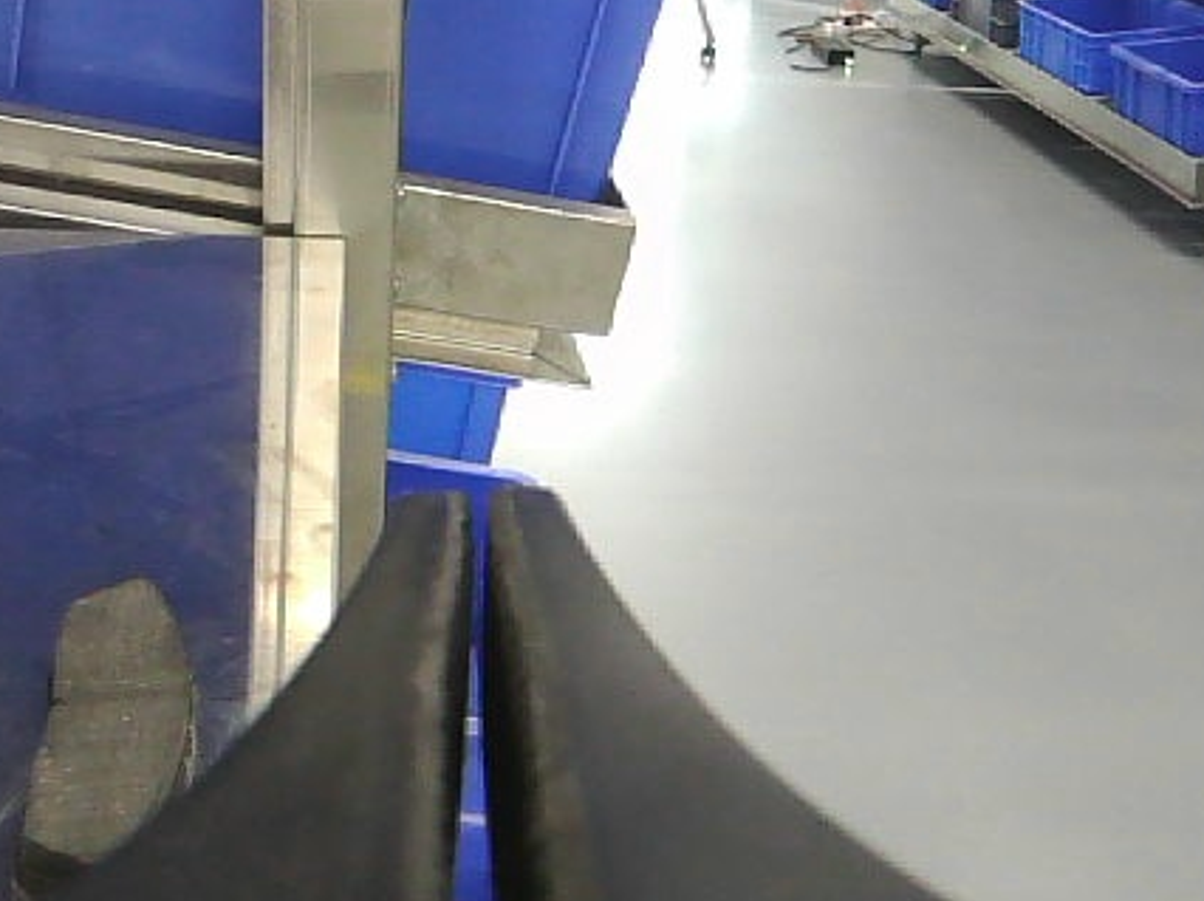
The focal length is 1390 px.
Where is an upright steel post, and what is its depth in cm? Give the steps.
Location: (340, 38)
Endpoints: (260, 160), (396, 161)
Apparent span = sqrt((396 - 260)**2 + (161 - 160)**2) = 136 px
True span ~ 6.4 cm
Distance = focal length * true span / apparent span = 1390 * 6.4 / 136 = 65.4 cm
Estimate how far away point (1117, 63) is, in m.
3.094
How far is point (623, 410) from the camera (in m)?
2.227
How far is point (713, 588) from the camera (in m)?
1.807
